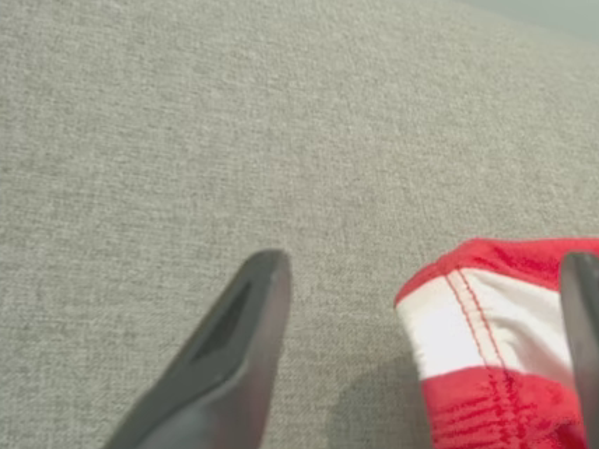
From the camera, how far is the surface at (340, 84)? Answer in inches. 11.4 in
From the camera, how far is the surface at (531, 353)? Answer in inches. 5.5 in
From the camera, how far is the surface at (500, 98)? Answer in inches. 12.8 in
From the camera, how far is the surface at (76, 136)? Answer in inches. 8.9 in
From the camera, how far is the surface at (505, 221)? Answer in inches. 10.1 in
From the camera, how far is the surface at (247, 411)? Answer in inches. 3.4 in
